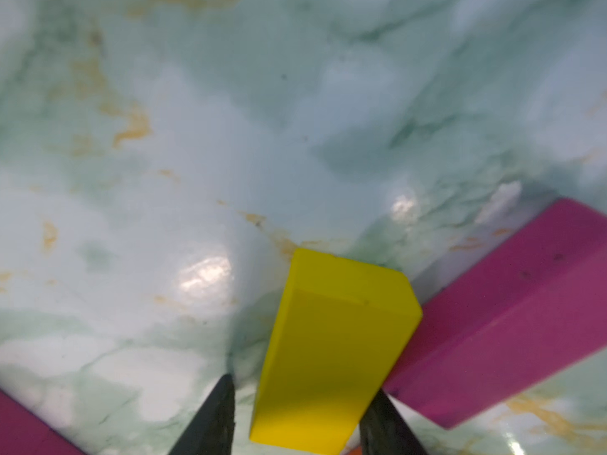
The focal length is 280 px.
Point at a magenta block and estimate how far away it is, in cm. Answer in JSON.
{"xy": [568, 286], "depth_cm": 5.9}
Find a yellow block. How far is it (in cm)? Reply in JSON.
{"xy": [350, 313], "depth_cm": 6.2}
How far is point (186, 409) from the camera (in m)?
0.11
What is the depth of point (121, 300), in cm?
8.2
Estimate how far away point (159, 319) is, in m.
0.09
